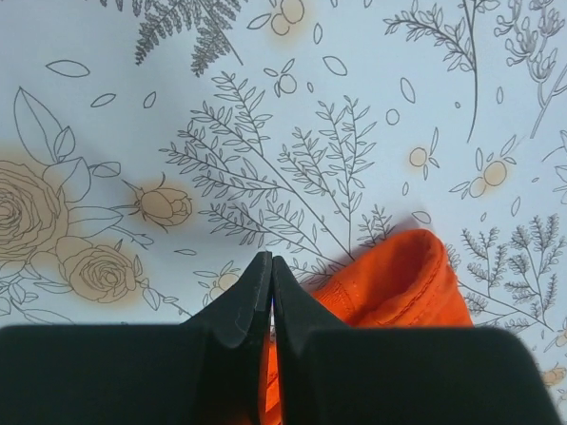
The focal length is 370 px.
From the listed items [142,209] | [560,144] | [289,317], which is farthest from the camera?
[560,144]

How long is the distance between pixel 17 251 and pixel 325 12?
0.14 meters

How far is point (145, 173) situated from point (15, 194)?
4.5 cm

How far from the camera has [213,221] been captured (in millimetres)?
150

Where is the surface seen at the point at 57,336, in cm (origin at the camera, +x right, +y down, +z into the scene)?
(-2.0, 1.1, 3.2)

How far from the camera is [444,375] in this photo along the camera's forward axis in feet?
0.10

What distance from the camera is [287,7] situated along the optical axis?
126 millimetres

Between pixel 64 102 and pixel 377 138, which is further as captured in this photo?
pixel 377 138

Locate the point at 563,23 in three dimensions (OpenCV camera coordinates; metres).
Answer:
(0.112, -0.075, 0.152)

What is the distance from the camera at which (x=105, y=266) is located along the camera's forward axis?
0.15 meters

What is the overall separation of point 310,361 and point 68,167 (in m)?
0.12

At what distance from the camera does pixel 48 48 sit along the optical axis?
0.12 meters

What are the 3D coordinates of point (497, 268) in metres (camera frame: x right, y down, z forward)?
(0.112, 0.030, 0.197)

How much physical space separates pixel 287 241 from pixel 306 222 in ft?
0.04

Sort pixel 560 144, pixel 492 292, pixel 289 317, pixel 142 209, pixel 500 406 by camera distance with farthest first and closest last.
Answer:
pixel 492 292 → pixel 560 144 → pixel 142 209 → pixel 289 317 → pixel 500 406

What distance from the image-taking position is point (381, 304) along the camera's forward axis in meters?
0.16

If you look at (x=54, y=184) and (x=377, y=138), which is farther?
(x=377, y=138)

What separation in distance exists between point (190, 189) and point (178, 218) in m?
0.01

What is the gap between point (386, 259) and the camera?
0.533ft

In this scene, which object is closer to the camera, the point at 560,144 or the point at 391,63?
the point at 391,63

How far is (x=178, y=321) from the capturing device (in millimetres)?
170

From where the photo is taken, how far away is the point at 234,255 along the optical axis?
15.8 centimetres

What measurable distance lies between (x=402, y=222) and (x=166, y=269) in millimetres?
106
